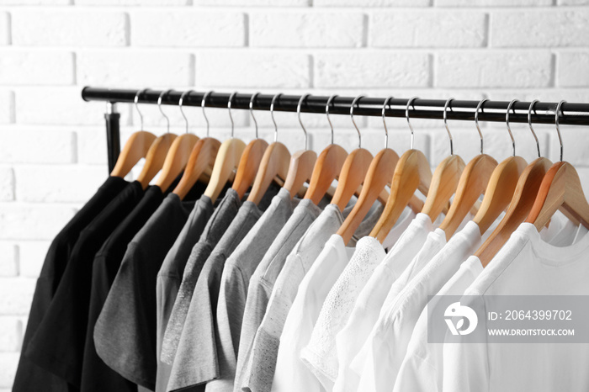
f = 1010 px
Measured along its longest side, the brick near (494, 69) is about 0.8 feet.
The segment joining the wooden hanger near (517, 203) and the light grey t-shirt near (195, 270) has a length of 1.7 feet.
